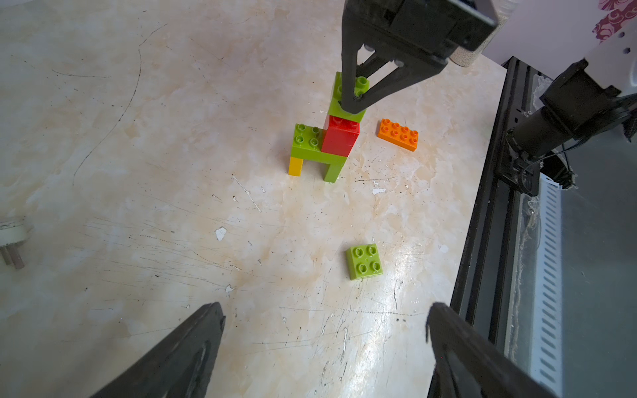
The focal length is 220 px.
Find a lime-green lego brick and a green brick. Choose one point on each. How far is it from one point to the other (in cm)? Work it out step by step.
Lime-green lego brick: pixel (363, 259), depth ~ 24.3 cm
Green brick: pixel (308, 136), depth ~ 24.9 cm
Gap in the image plane ~ 14.1 cm
Depth gap = 24.9 - 24.3 = 0.6 cm
Total distance = sqrt(gap in the image plane**2 + depth gap**2) = sqrt(14.1**2 + 0.6**2) = 14.1 cm
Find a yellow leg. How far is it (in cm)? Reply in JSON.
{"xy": [295, 162], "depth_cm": 26.7}
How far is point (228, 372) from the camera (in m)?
0.194
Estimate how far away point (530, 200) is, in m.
0.353
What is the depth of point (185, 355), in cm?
7.7
